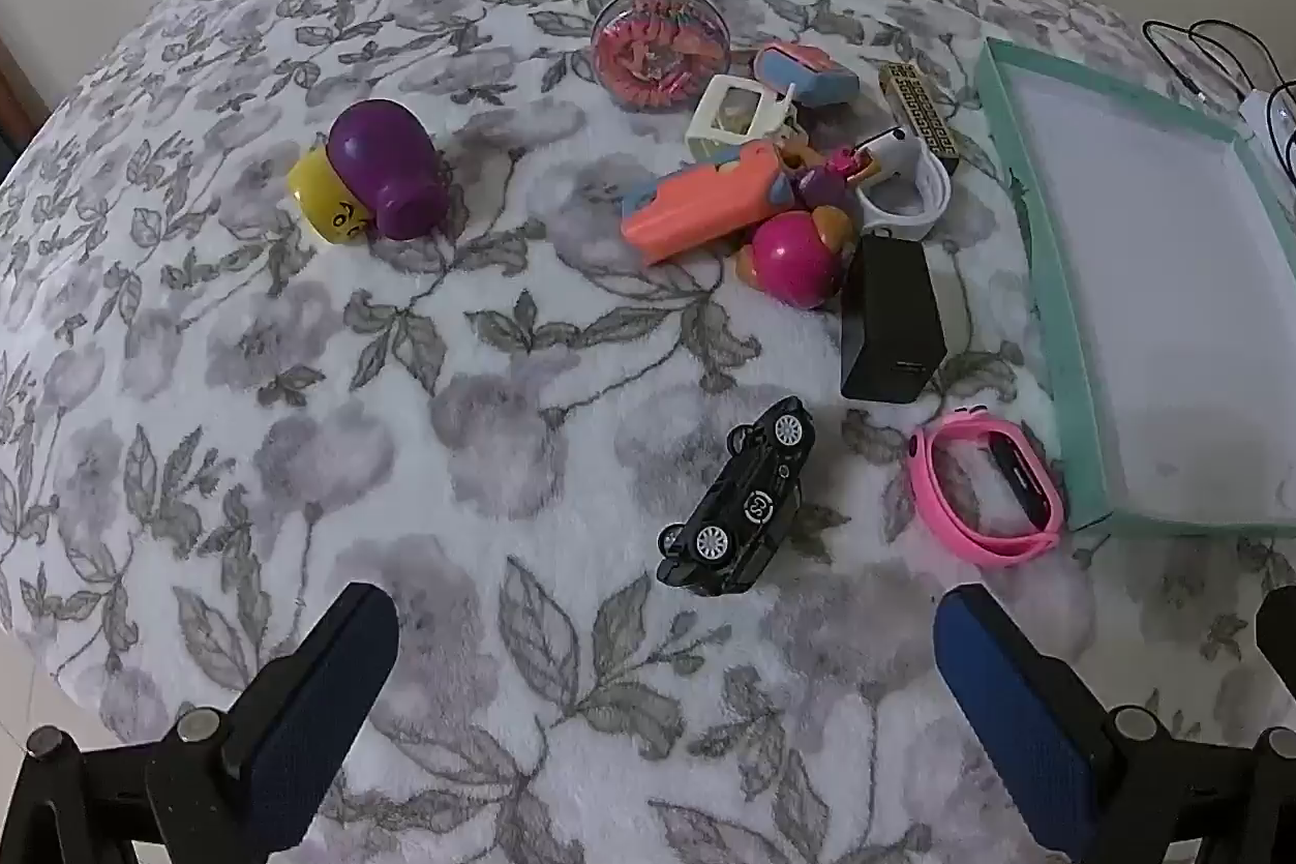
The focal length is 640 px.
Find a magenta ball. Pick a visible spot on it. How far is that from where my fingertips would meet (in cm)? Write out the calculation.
Where the fingertips would meet: at (661, 572), depth ≈ 13.1 cm
Magenta ball: at (794, 267), depth ≈ 23.3 cm
Forward = object depth - fingertip depth = 23.3 - 13.1 = 10.2 cm
Right of the fingertips ≈ 5.0 cm
Down from the fingertips ≈ -8.7 cm
Total distance = √(forward² + right² + down²) = √(10.2² + 5.0² + (-8.7)²) = 14.3 cm
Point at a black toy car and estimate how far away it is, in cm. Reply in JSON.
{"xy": [714, 553], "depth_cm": 18.6}
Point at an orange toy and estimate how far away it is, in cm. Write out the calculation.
Location: (714, 198)
Edges: (621, 233), (785, 168)
Size in the image = √((785 - 621)² + (233 - 168)²) = 176 px
Physical size ≈ 7.1 cm
Distance from the camera = focal length · physical size / size in the image = 640 · 7.1 / 176 = 25.8 cm
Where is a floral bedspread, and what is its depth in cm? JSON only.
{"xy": [168, 417], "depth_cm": 24.3}
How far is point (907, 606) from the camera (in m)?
0.206
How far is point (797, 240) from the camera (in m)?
0.232
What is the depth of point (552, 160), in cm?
30.0
